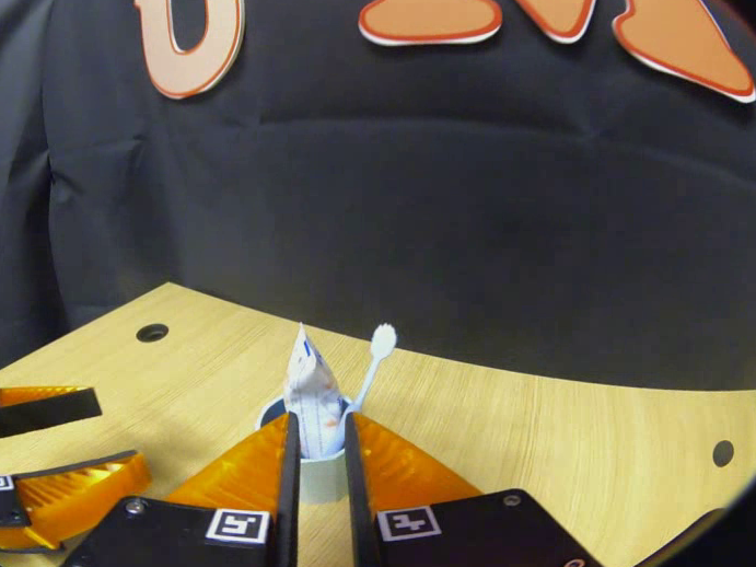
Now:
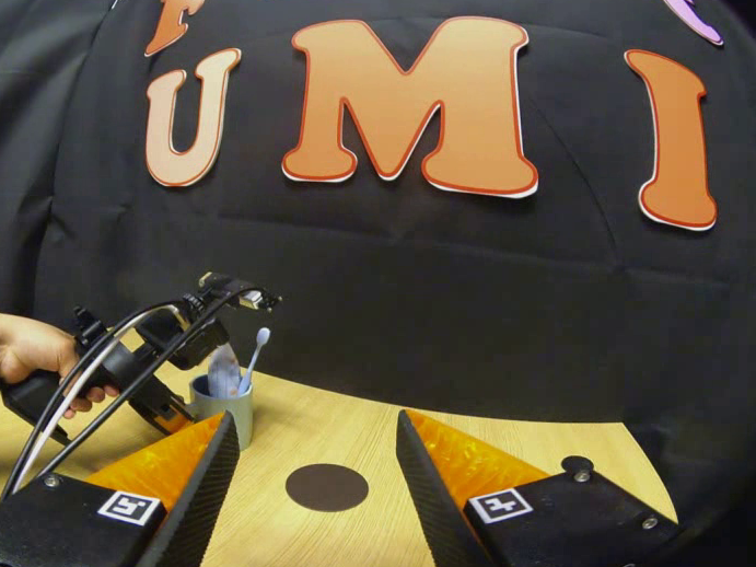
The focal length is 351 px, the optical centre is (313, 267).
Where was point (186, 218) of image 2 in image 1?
[216, 133]
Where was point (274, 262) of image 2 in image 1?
[364, 176]
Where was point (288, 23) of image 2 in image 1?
out of view
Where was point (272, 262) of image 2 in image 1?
[362, 176]
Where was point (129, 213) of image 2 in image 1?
[146, 145]
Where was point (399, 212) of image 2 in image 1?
[591, 96]
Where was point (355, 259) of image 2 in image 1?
[512, 172]
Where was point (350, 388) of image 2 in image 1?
[491, 361]
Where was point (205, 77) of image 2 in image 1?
out of view
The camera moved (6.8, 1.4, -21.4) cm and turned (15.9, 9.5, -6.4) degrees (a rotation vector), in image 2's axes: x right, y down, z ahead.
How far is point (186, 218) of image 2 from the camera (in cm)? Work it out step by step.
Same point in image 1: (216, 133)
Lens distortion: too large to triangulate
Estimated depth ≈ 65.2 cm
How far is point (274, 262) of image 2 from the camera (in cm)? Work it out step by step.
Same point in image 1: (364, 176)
Lens distortion: too large to triangulate
Estimated depth ≈ 56.9 cm
